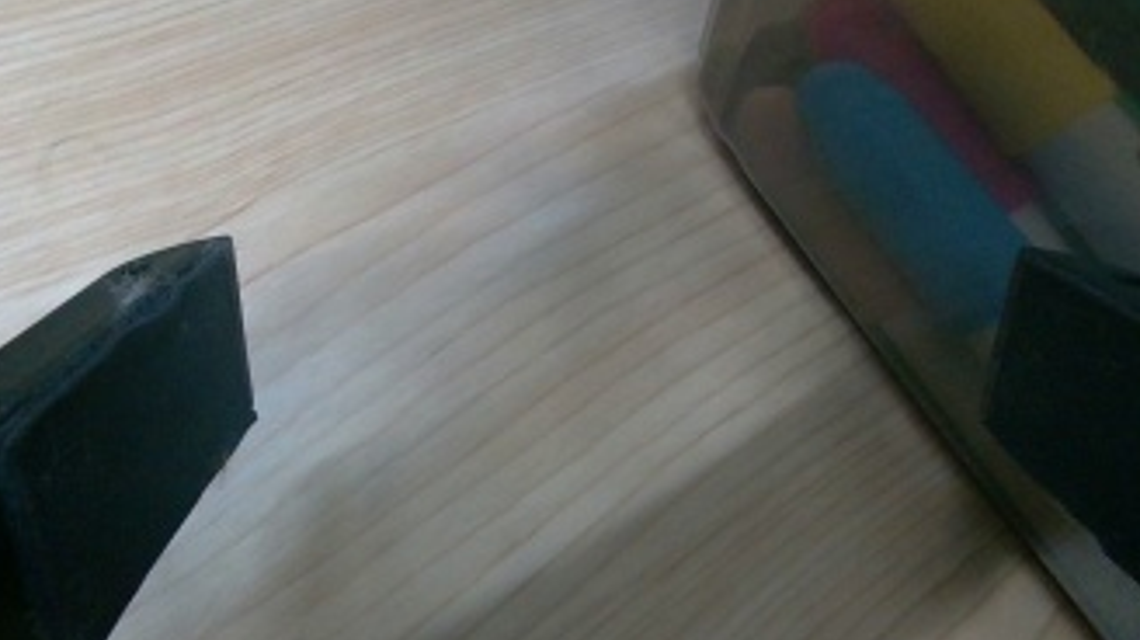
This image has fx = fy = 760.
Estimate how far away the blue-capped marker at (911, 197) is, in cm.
12.0
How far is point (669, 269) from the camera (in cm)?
13.9
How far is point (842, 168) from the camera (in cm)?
12.2
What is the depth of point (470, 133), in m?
0.15
